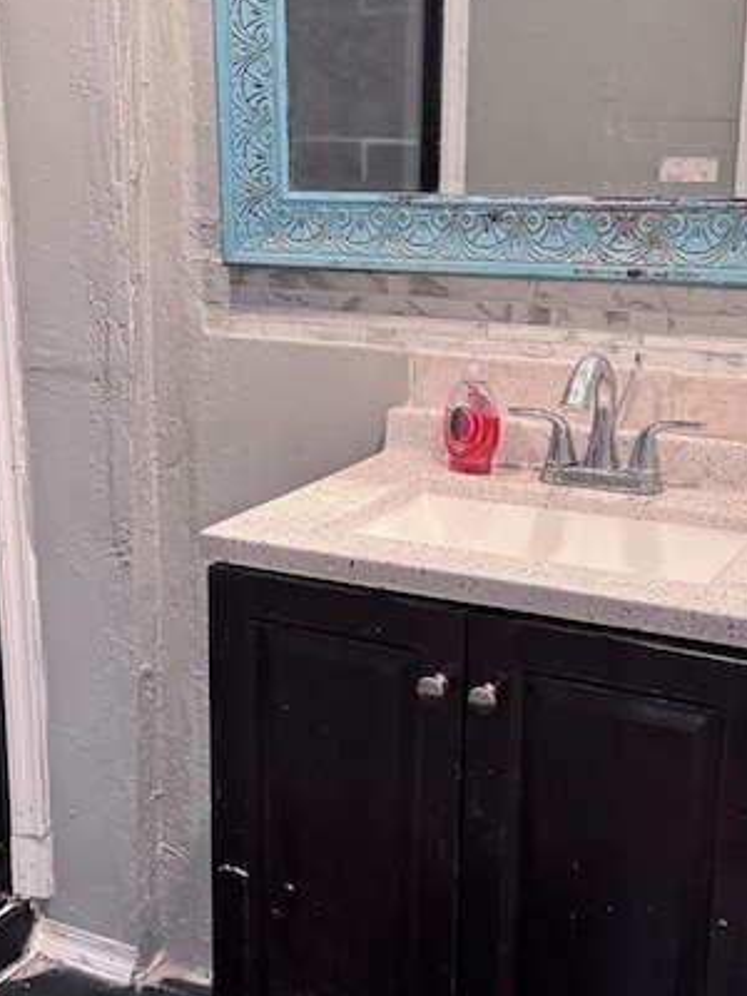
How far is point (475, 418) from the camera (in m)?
1.851
